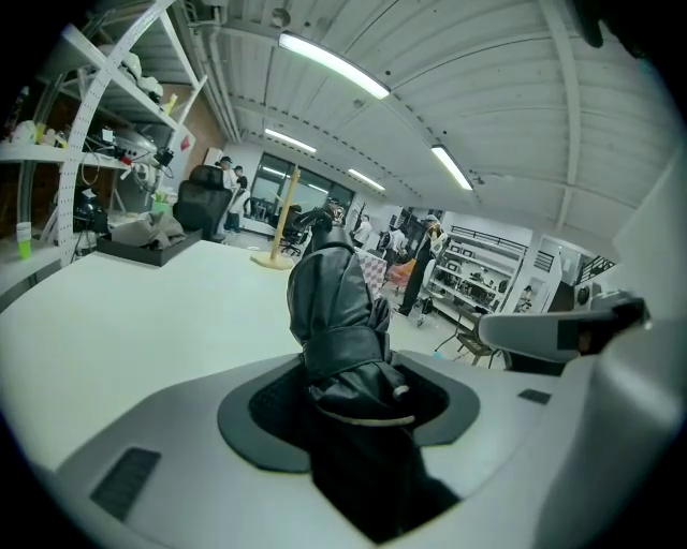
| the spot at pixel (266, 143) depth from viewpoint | 3.46 m |
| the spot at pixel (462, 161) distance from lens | 2.09 m |
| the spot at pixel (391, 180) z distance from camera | 4.18 m |
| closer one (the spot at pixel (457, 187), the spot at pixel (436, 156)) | the spot at pixel (436, 156) |
